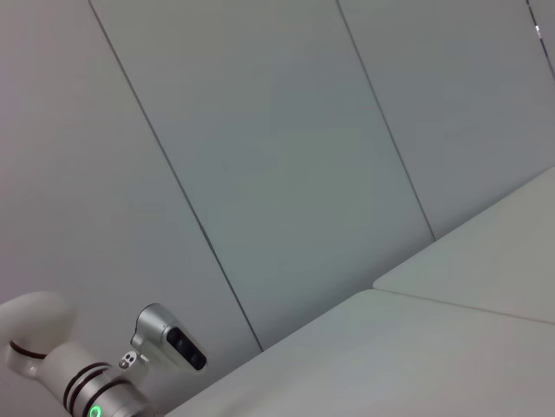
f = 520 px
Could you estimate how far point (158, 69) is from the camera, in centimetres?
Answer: I'd estimate 81.5cm.
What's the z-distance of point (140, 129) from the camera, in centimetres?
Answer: Somewhere near 81.3cm.
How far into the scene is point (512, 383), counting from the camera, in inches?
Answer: Around 19.9in.
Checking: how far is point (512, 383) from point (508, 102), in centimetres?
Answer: Around 65.8cm.
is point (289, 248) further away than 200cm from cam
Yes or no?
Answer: no
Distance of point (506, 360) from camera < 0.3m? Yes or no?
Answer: no
